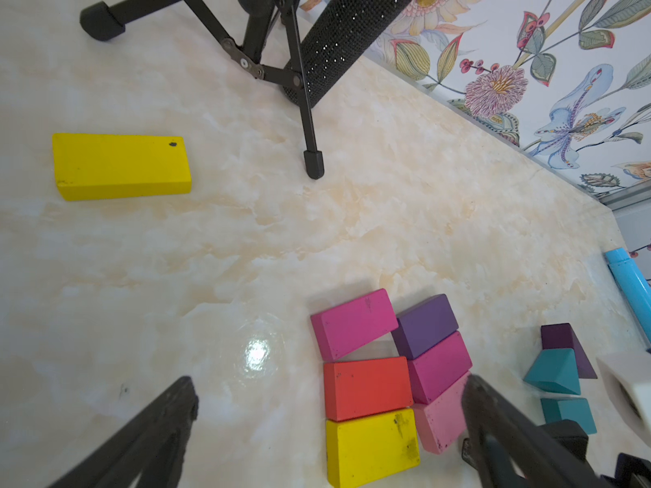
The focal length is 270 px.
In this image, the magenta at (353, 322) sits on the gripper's right.
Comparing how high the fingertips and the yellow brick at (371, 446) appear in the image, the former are higher.
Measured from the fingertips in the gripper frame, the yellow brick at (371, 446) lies 0.024 meters right, 0.091 meters down and 0.032 meters forward.
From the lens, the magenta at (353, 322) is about 0.185 meters away.
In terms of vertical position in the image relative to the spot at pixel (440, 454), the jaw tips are further up.
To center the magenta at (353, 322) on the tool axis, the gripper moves 0.015 meters right and 0.044 meters down.
